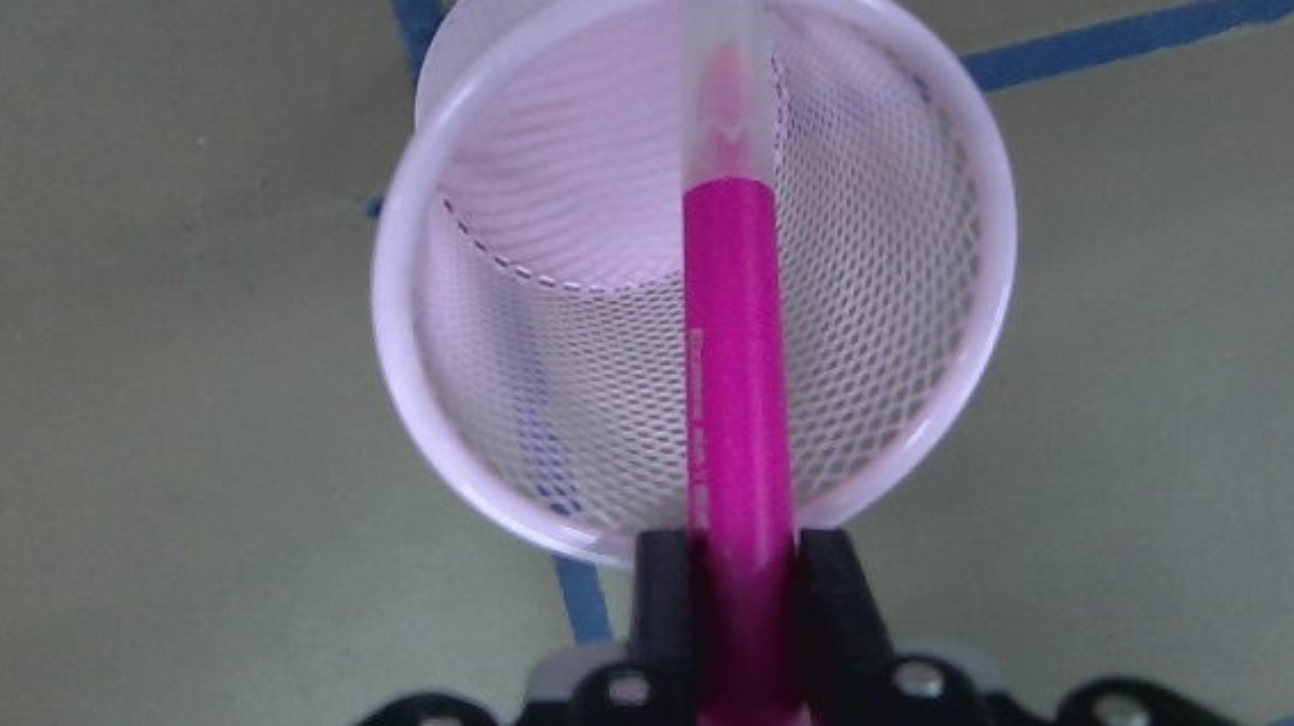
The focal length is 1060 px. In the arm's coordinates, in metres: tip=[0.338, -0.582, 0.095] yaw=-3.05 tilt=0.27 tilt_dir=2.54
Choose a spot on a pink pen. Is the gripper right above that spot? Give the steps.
Pink pen: pixel (754, 718)
Spot straight below the gripper: (742, 596)
Error right in the image ≈ -0.006 m
Error up in the image ≈ 0.002 m
Image right, in the arm's axes = (cos(yaw), sin(yaw)) = (cos(-3.05), sin(-3.05)) = (-0.996, -0.091)
Image up, in the arm's axes = (-sin(yaw), cos(yaw)) = (0.091, -0.996)
Move = error right × image right + error up × image up = -0.006 × (-0.996, -0.091) + 0.002 × (0.091, -0.996) = (0.006, -0.001) m
Goal = tip + move = (0.338, -0.582) + (0.006, -0.001) = (0.344, -0.583) m
Length of the move = √(0.006² + (-0.001)²) = 0.006 m
Lined up (within 0.02 m)? 0.006 < 0.02, so yes
